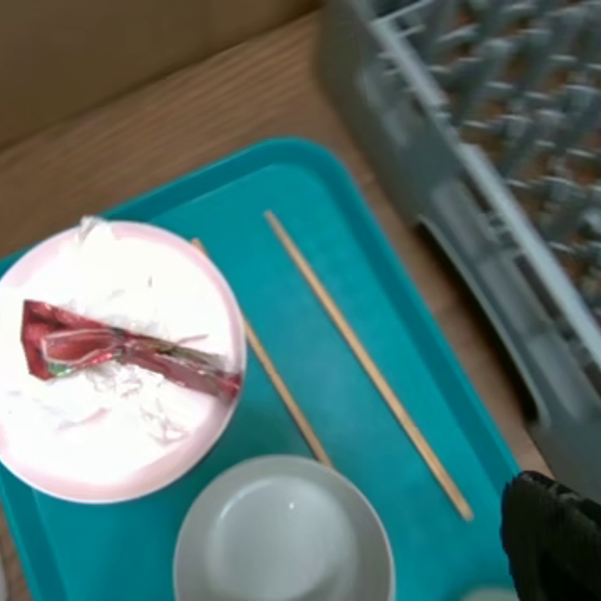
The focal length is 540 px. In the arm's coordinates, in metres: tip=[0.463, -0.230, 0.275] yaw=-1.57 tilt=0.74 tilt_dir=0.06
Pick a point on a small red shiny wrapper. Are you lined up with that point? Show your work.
Small red shiny wrapper: pixel (69, 343)
Where the gripper would land if lowered vertically: (264, 471)
Gap right in the picture ≈ -0.116 m
Gap up in the picture ≈ 0.072 m
Picture right, in the arm's axes = (cos(yaw), sin(yaw)) = (cos(-1.57), sin(-1.57)) = (0.001, -1.000)
Picture up, in the arm's axes = (-sin(yaw), cos(yaw)) = (1.000, 0.001)
Move = gap right · picture right + gap up · picture up = -0.116 · (0.001, -1.000) + 0.072 · (1.000, 0.001) = (0.072, 0.116) m
Target = tip + move = (0.463, -0.230) + (0.072, 0.116) = (0.535, -0.114) m
Distance to move = √(0.072² + 0.116²) = 0.137 m
Lined up (within 0.02 m)? 0.137 ≥ 0.02, so no
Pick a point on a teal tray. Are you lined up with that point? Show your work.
Teal tray: pixel (95, 548)
Where the gripper would land if lowered vertically: (264, 471)
Gap right in the picture ≈ -0.109 m
Gap up in the picture ≈ -0.050 m
Picture right, in the arm's axes = (cos(yaw), sin(yaw)) = (cos(-1.57), sin(-1.57)) = (0.001, -1.000)
Picture up, in the arm's axes = (-sin(yaw), cos(yaw)) = (1.000, 0.001)
Move = gap right · picture right + gap up · picture up = -0.109 · (0.001, -1.000) + (-0.050) · (1.000, 0.001) = (-0.050, 0.109) m
Target = tip + move = (0.463, -0.230) + (-0.050, 0.109) = (0.413, -0.121) m
Distance to move = √((-0.050)² + 0.109²) = 0.120 m
Lined up (within 0.02 m)? 0.120 ≥ 0.02, so no
